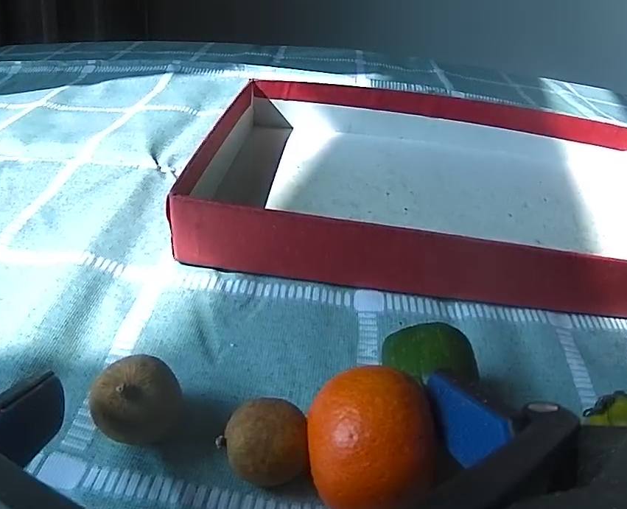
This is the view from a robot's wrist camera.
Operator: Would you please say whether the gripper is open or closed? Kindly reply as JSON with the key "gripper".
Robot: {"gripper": "open"}
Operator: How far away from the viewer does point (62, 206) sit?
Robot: 27.2cm
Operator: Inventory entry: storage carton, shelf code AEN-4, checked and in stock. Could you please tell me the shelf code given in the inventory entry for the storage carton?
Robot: AEN-4
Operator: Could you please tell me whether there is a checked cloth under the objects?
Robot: Yes, there is.
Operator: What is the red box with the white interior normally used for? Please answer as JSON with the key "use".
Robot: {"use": "holding or storing items"}
